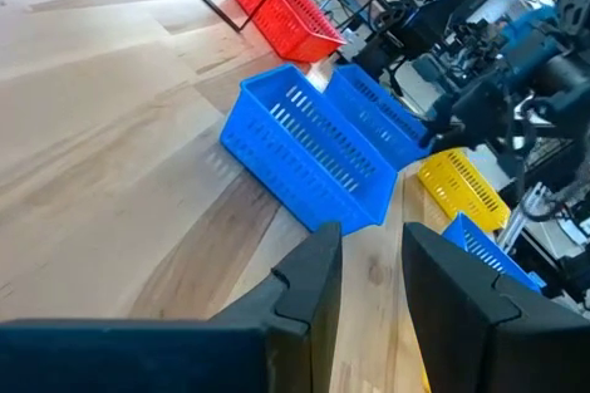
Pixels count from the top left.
Question: Give me the width of the blue basket @ (293, 139), please. Answer in m. Format: JSON
Answer: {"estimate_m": 0.146}

Question: Which of the two, the blue basket @ (293, 139) or the red basket @ (295, 28), is further from the camera? Format: JSON
Answer: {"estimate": "red basket"}

Question: distance from camera to the yellow basket @ (462, 192) (m)? Format: JSON
Answer: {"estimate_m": 0.627}

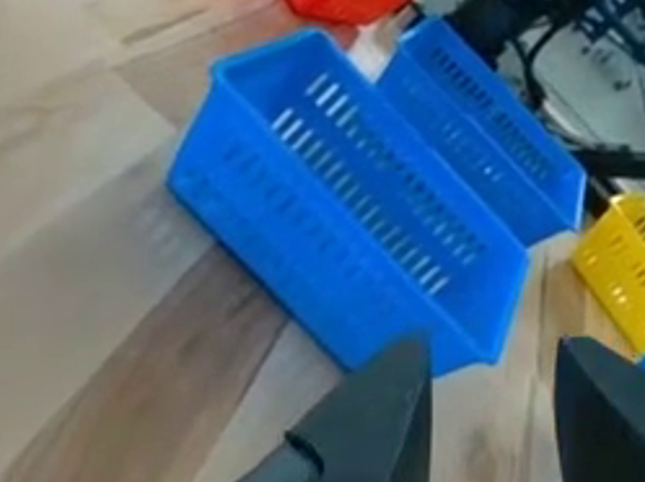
Question: distance from camera to the blue basket @ (306, 174) (m)? Format: JSON
Answer: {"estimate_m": 0.312}

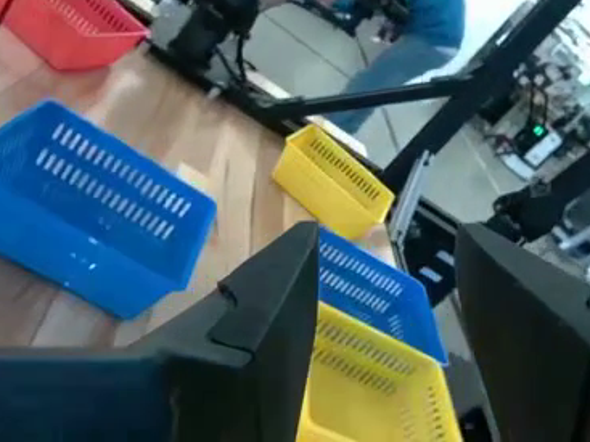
Question: distance from camera to the red basket @ (68, 21) (m)? Format: JSON
Answer: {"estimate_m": 0.512}

